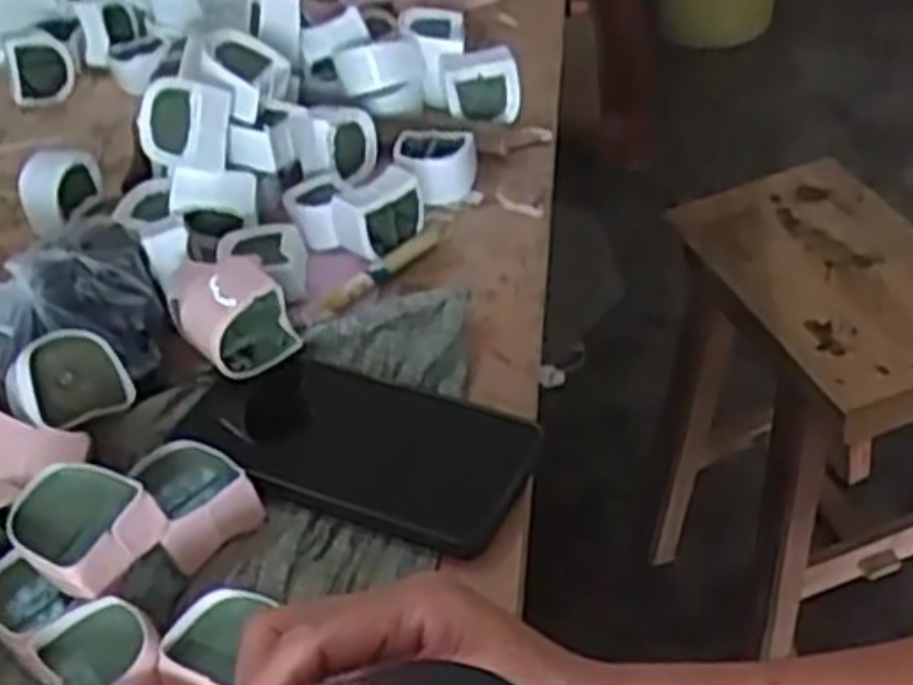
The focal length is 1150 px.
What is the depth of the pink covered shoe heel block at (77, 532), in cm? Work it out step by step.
Edges: (37, 571), (134, 480)
True span ≈ 5.2 cm
Span in the image = √((134 − 37)² + (571 − 480)²) = 133 px
Distance from the camera = focal length × true span / span in the image = 1150 × 5.2 / 133 = 45.0 cm
